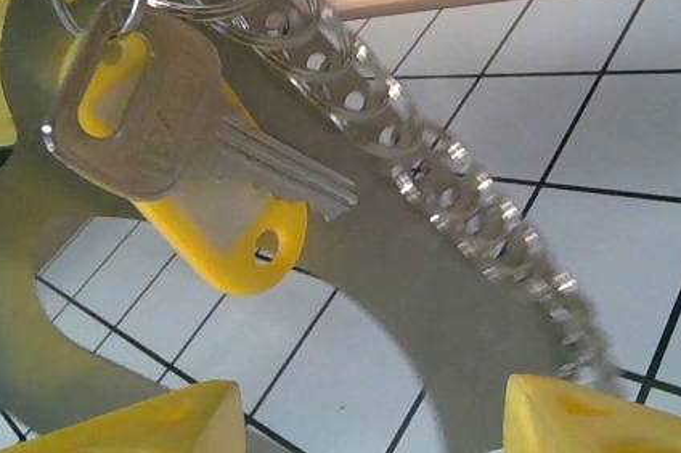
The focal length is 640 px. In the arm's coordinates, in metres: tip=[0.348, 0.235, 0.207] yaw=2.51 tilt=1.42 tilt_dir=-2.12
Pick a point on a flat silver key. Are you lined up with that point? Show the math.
Flat silver key: at (175, 130)
Where the gripper would land, going straight down: below the picture
Error right in the picture: about -0.007 m
Error up in the picture: about 0.021 m
Picture right, in the arm's axes = (cos(yaw), sin(yaw)) = (cos(2.51), sin(2.51)) = (-0.807, 0.590)
Picture up, in the arm's axes = (-sin(yaw), cos(yaw)) = (-0.590, -0.807)
Move = error right * picture right + error up * picture up = -0.007 * (-0.807, 0.590) + 0.021 * (-0.590, -0.807) = (-0.007, -0.021) m
Goal = tip + move = (0.348, 0.235) + (-0.007, -0.021) = (0.341, 0.214) m
Distance to move = sqrt((-0.007)^2 + (-0.021)^2) = 0.022 m
Lined up (within 0.02 m)? 0.022 >= 0.02, so no
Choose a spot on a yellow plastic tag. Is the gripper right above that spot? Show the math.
Yellow plastic tag: at (232, 243)
Where the gripper would land, going straight down: below the picture
Error right in the picture: about -0.011 m
Error up in the picture: about 0.019 m
Picture right, in the arm's axes = (cos(yaw), sin(yaw)) = (cos(2.51), sin(2.51)) = (-0.807, 0.590)
Picture up, in the arm's axes = (-sin(yaw), cos(yaw)) = (-0.590, -0.807)
Move = error right * picture right + error up * picture up = -0.011 * (-0.807, 0.590) + 0.019 * (-0.590, -0.807) = (-0.002, -0.022) m
Goal = tip + move = (0.348, 0.235) + (-0.002, -0.022) = (0.346, 0.213) m
Distance to move = sqrt((-0.002)^2 + (-0.022)^2) = 0.022 m
Lined up (within 0.02 m)? 0.022 >= 0.02, so no
